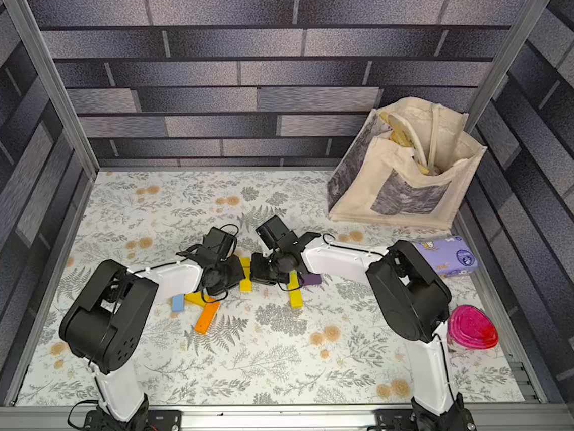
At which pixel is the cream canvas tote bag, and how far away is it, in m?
(403, 166), 0.886 m
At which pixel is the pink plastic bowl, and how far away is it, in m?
(468, 325), 0.798 m
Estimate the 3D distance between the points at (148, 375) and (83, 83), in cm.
78.7
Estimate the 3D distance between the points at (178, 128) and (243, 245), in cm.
42.5
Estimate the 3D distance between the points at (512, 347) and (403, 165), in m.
0.524
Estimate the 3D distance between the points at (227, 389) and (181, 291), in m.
0.303
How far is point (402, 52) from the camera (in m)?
0.970
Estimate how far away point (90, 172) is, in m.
1.255
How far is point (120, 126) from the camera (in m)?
1.141
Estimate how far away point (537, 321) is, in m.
0.862
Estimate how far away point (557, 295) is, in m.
0.800
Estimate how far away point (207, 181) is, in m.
1.203
